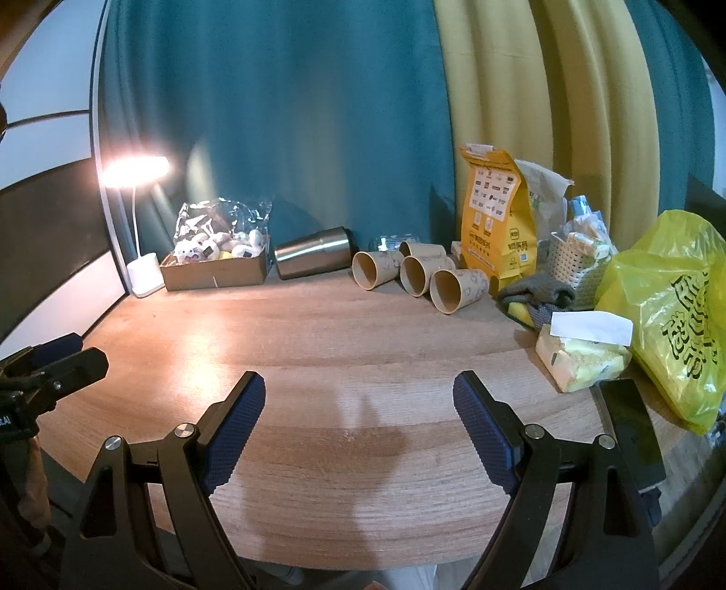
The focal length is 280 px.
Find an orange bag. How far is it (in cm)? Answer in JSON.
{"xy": [497, 223], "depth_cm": 40.9}
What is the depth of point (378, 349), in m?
0.37
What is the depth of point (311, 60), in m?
0.41
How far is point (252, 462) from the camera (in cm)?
22.3
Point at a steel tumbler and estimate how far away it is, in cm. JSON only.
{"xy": [313, 258], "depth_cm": 55.2}
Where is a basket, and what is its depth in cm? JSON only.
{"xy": [571, 268], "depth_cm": 35.7}
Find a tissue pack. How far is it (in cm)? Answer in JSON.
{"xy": [585, 354], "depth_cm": 24.5}
